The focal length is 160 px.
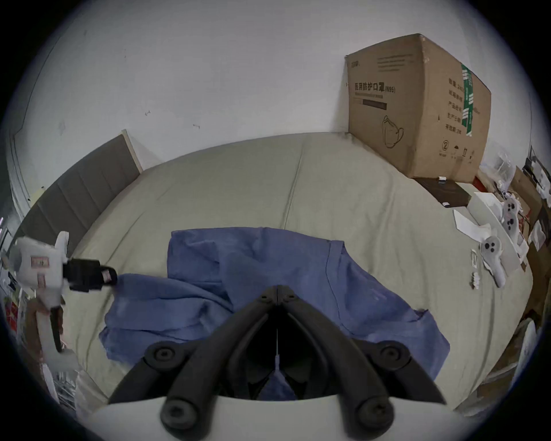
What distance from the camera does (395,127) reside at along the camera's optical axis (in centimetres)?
42.0

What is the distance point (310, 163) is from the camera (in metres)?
0.519

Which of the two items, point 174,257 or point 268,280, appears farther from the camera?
point 174,257

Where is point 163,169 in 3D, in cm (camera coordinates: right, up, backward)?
(-65.9, 30.3, -78.5)

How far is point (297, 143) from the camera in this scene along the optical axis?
712 millimetres

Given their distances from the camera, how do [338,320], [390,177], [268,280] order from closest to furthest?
[338,320] < [268,280] < [390,177]

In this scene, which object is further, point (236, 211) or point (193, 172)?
point (193, 172)

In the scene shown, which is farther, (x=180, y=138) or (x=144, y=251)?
(x=180, y=138)

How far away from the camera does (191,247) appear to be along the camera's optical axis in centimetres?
28.6

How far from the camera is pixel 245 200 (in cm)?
40.0

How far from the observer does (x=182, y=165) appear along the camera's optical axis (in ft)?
2.433

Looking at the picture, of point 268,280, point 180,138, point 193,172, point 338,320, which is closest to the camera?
point 338,320

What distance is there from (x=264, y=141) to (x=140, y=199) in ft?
2.193

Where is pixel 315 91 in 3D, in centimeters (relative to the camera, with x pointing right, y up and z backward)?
(22.5, 72.3, -70.9)

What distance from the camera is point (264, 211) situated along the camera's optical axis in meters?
0.357

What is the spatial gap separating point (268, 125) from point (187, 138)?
524 mm

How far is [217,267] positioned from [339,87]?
1049mm

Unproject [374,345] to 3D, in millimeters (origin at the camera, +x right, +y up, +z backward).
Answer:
(43, -53, -48)

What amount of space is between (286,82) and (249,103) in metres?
0.238

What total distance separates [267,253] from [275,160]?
420 millimetres

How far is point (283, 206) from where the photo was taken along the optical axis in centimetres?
36.2

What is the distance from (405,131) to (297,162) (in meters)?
0.403

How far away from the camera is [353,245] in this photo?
0.858 feet
